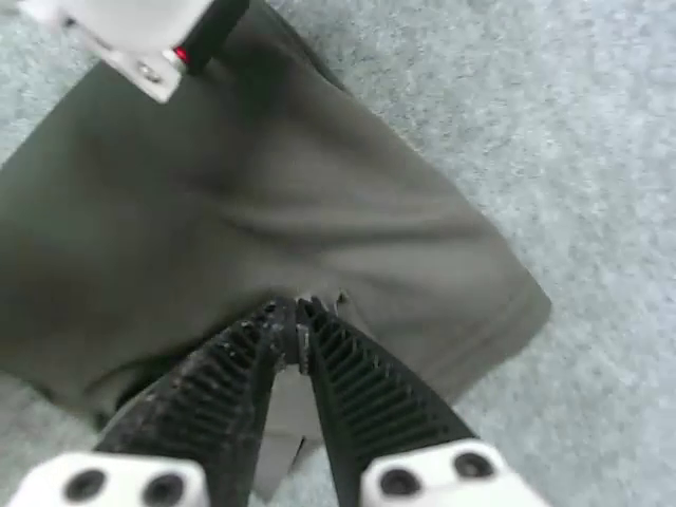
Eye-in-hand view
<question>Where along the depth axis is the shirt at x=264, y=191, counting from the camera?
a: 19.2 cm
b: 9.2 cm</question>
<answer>a</answer>
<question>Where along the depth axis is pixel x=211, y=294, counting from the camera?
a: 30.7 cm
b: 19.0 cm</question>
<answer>b</answer>
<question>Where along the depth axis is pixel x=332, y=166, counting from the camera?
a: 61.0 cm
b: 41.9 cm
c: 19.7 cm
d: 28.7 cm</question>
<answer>c</answer>
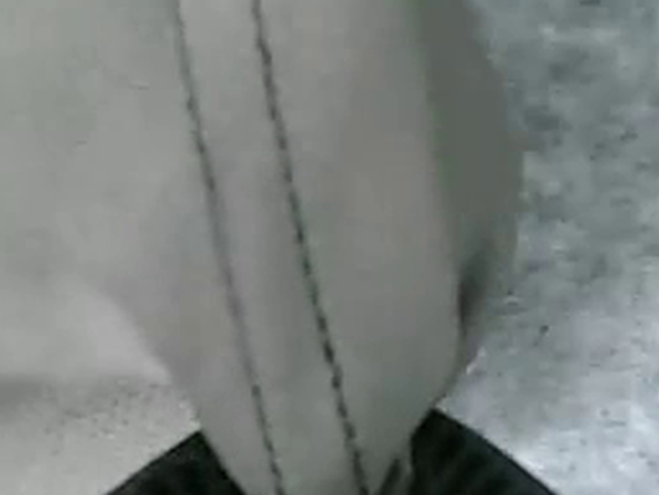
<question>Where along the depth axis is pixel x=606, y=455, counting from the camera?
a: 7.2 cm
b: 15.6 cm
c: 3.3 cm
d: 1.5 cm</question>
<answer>b</answer>
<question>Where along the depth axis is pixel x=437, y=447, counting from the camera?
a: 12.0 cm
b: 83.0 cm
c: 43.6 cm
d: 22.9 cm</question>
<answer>a</answer>
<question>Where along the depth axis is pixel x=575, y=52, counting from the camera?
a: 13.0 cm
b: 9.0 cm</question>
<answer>a</answer>
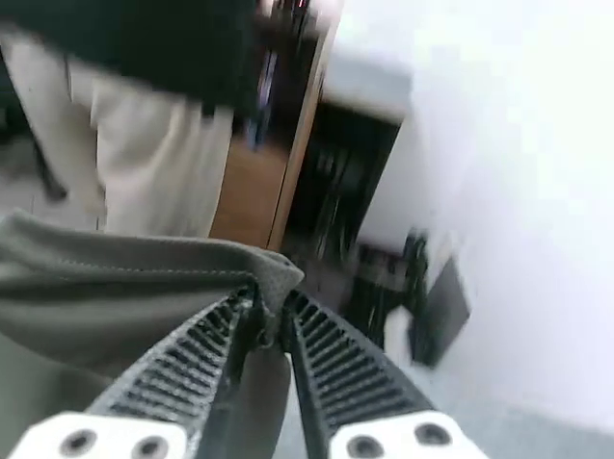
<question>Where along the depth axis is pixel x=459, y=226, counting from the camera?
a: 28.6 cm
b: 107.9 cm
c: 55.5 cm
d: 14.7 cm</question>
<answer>b</answer>
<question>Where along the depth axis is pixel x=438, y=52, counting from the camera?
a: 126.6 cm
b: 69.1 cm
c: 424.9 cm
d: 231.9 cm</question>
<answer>a</answer>
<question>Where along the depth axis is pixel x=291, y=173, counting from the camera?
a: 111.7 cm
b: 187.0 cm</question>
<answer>a</answer>
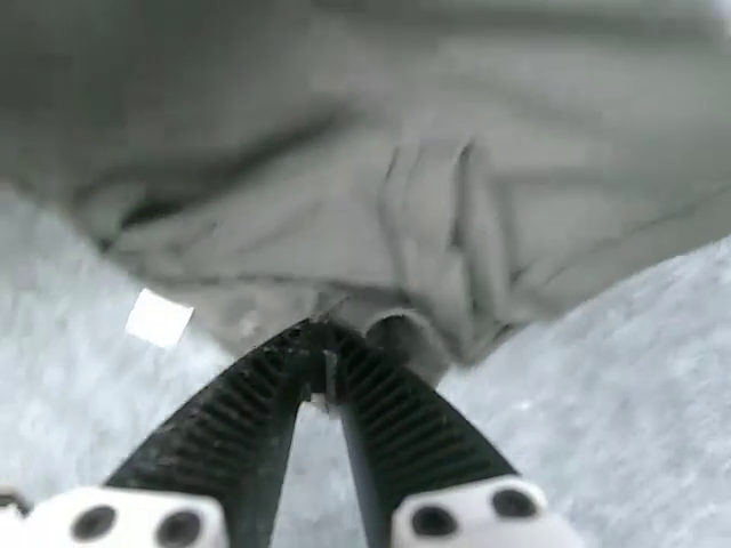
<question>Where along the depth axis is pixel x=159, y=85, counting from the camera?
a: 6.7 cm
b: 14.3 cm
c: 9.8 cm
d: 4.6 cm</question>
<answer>b</answer>
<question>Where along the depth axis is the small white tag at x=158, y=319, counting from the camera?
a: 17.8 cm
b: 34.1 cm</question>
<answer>a</answer>
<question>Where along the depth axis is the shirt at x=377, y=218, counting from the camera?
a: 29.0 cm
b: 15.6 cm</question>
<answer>b</answer>
